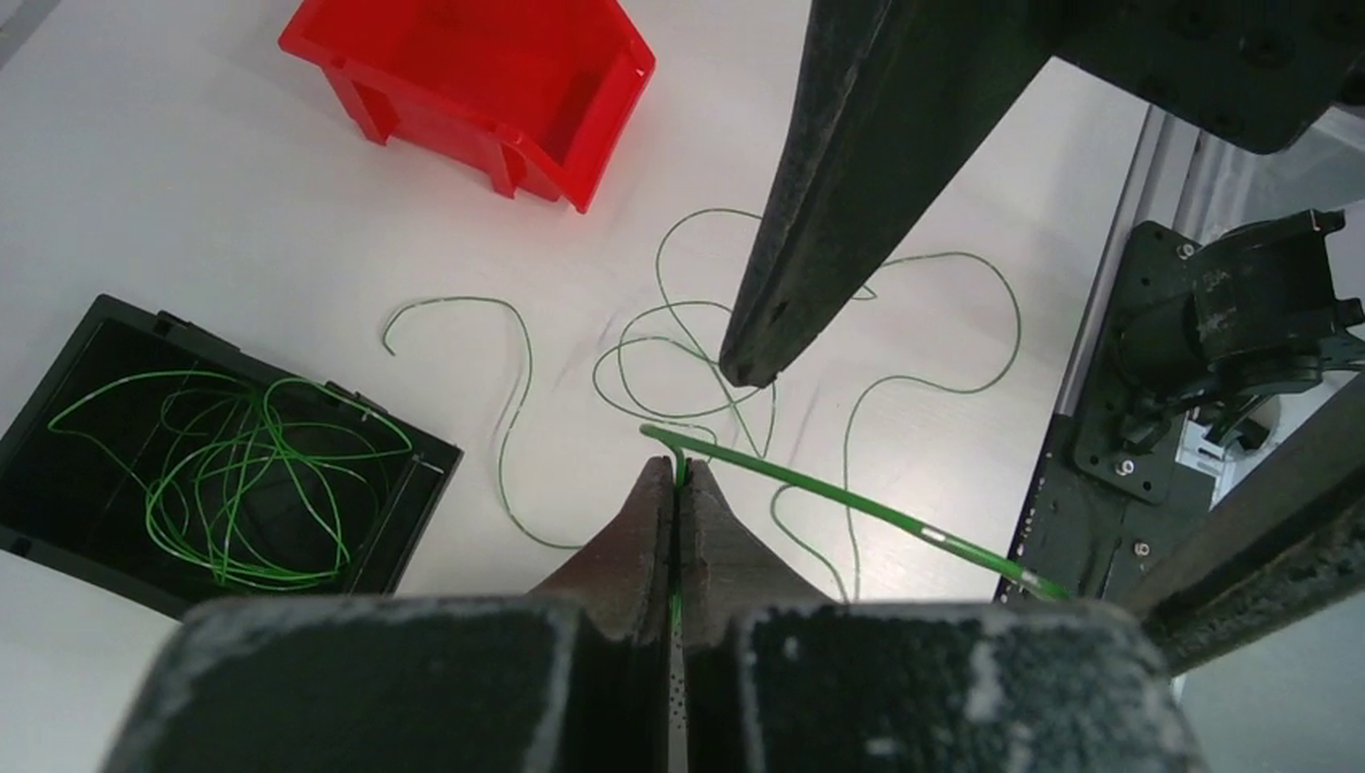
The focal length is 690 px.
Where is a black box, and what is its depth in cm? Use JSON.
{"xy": [411, 501], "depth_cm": 36.7}
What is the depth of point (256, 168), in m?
0.437
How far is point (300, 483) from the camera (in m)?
0.394
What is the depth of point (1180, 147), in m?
0.532
